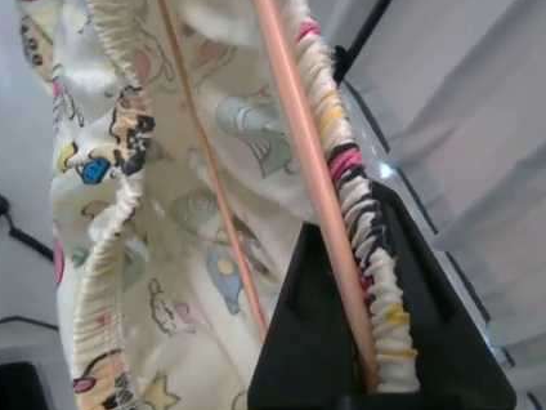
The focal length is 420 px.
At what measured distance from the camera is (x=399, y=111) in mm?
1715

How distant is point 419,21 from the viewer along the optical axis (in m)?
1.524

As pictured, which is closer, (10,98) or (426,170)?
(10,98)

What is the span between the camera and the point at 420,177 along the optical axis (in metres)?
1.657

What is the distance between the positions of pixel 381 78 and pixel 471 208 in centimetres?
70.6

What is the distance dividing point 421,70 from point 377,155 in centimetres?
38.5

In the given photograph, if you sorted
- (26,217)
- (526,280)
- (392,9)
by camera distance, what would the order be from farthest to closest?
(392,9) → (526,280) → (26,217)

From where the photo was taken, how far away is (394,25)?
1634 millimetres

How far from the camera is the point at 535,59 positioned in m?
1.173

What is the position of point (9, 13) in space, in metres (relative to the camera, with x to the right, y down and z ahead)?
(-0.891, -0.652, 1.510)

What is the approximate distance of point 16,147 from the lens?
4.159 ft

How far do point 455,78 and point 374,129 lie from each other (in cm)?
46.8

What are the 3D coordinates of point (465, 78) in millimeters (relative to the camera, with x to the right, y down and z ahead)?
(668, -441, 1381)

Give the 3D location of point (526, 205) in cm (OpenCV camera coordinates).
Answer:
(83.9, 0.2, 129.6)

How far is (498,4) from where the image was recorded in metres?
1.208

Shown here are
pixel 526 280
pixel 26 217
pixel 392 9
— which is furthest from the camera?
pixel 392 9

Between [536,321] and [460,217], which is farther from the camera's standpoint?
[460,217]

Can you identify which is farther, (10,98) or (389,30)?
(389,30)

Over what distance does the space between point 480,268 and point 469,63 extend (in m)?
0.736

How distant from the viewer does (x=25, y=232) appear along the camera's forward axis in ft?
3.748

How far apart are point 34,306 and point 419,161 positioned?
1.376 meters

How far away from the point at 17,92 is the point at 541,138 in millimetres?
1630

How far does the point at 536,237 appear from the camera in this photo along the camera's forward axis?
50.66 inches
